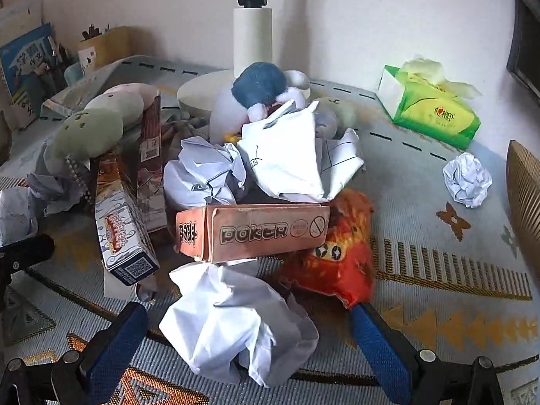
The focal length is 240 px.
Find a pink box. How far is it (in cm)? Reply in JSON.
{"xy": [257, 232], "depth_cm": 8.6}
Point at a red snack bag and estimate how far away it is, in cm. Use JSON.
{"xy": [342, 248], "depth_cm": 10.8}
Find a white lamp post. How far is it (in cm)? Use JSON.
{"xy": [253, 33], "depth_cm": 20.4}
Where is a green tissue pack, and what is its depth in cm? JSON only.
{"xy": [428, 111], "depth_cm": 20.0}
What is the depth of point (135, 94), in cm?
15.1
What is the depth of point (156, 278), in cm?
12.3
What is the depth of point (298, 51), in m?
0.273
